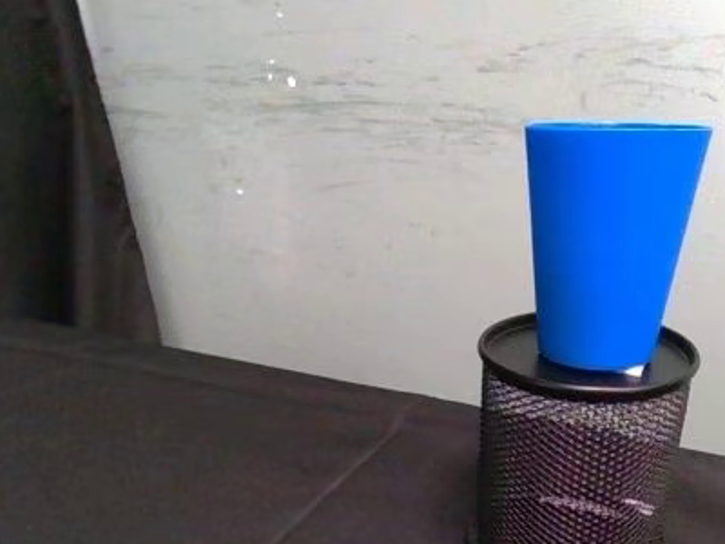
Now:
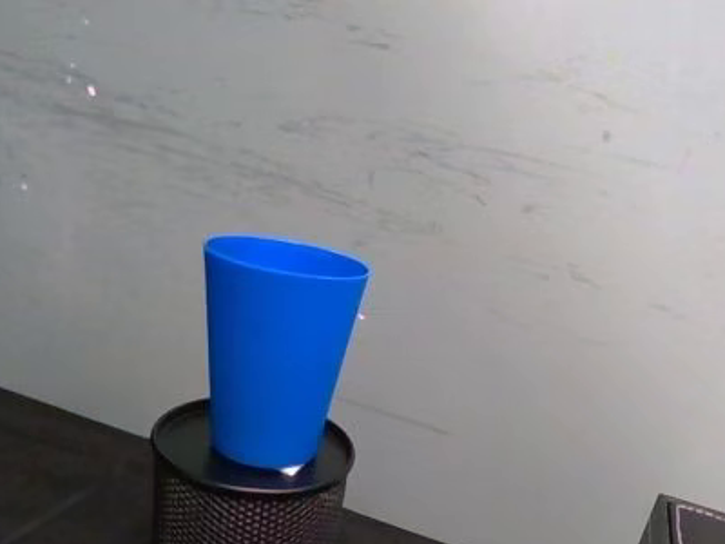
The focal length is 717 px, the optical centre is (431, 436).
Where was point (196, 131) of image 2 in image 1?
[395, 96]
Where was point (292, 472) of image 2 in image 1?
[636, 372]
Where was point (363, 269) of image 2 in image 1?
[694, 130]
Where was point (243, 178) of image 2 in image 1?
[447, 133]
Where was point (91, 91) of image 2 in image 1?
[291, 82]
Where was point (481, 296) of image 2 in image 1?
[722, 204]
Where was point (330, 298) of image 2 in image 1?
[681, 156]
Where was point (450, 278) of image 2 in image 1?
hidden
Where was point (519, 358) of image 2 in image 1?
out of view
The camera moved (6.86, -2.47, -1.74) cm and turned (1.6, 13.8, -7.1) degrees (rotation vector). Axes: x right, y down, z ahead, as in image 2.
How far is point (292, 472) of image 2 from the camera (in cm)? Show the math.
Match in image 1: (636, 372)
Lens distortion: small
With the camera's turn undone = (636, 372) rotated by (-1.6, -13.8, 7.1) degrees = (463, 409)
Shift in x = 463 - 292 = 171 px
Pixels from centre = 463 - 431 = 32 px
Depth = (focal length · move right - pixels from centre · move ahead) / shift = (717 · 6.86 - 32 · (-1.74)) / 171 = (4918.62 - (-55.68)) / 171 = 4974.3 / 171 = 29.1 cm
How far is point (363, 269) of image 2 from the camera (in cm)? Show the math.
Match in image 1: (694, 130)
Lens distortion: small
With the camera's turn undone = (694, 130) rotated by (-1.6, -13.8, 7.1) degrees = (541, 193)
Shift in x = 541 - 363 = 178 px
Pixels from centre = 541 - 431 = 110 px
Depth = (focal length · move right - pixels from centre · move ahead) / shift = (717 · 6.86 - 110 · (-1.74)) / 178 = (4918.62 - (-191.4)) / 178 = 5110.02 / 178 = 28.7 cm
